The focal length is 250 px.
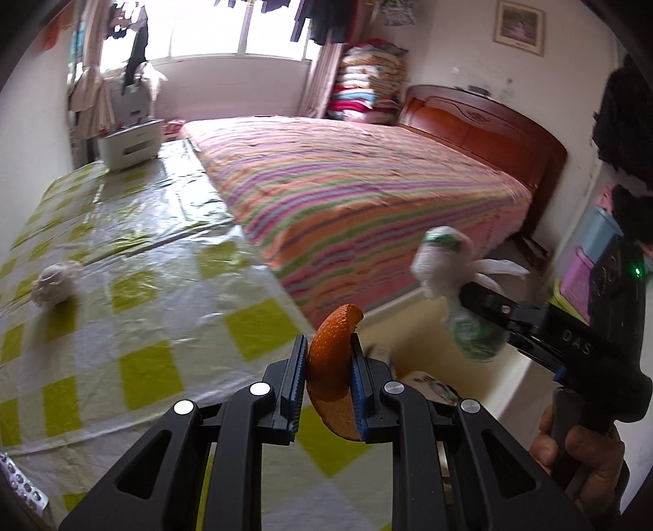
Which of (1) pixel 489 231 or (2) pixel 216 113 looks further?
(2) pixel 216 113

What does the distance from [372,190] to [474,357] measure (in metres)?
0.421

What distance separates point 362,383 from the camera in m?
0.079

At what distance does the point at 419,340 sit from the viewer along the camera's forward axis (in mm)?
351

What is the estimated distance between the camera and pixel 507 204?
38.10 inches

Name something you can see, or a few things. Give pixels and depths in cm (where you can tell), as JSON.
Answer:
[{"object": "orange peel", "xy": [332, 360], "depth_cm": 10.1}, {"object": "crumpled paper ball", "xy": [55, 282]}, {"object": "checked tablecloth", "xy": [143, 245], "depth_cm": 27.2}]

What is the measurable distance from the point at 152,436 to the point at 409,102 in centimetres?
283.3

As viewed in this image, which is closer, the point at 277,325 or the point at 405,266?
the point at 277,325

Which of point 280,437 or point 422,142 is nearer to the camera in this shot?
point 280,437

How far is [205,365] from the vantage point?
177 millimetres

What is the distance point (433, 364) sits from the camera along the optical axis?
1.176ft

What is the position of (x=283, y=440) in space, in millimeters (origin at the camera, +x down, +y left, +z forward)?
(48, 13, 63)

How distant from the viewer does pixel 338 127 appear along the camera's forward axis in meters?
1.220

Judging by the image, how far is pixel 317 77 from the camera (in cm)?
216.9

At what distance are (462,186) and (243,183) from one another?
0.736 m

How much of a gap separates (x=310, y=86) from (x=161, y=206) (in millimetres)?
2801

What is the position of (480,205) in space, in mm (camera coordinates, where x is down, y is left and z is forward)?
(-261, -561, 758)

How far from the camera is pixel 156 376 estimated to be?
0.157m
